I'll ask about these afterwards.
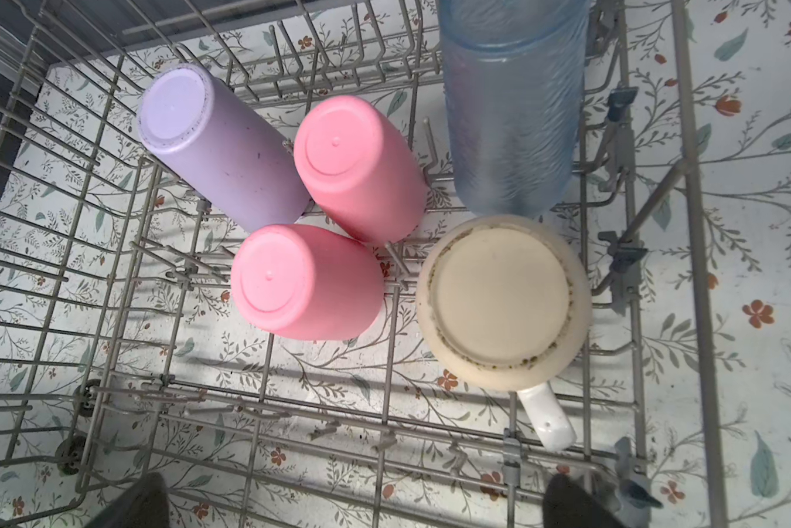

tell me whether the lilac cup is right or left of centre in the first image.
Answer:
left
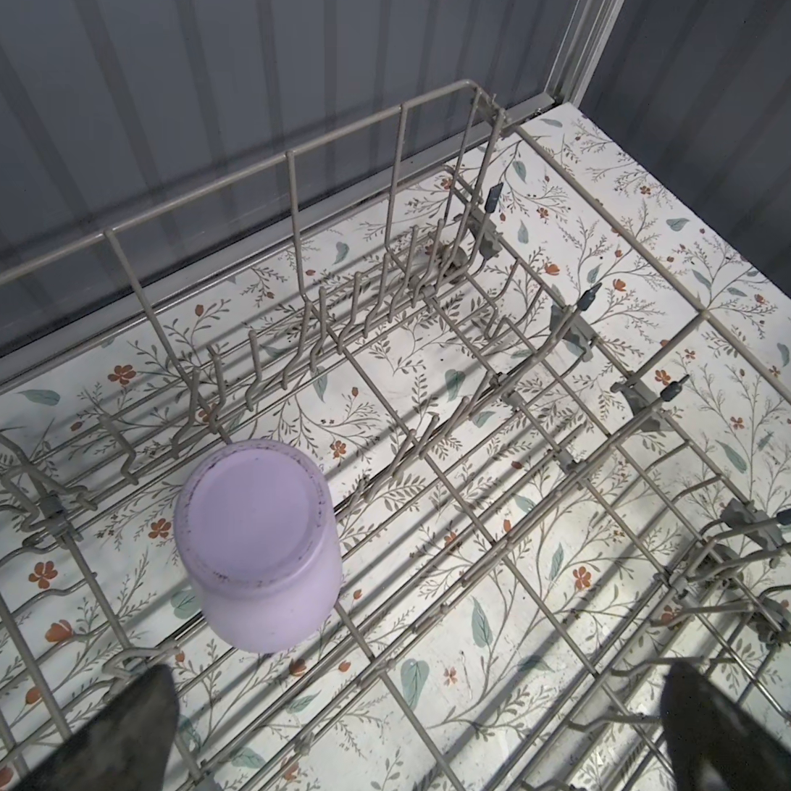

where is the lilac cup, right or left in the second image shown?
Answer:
left
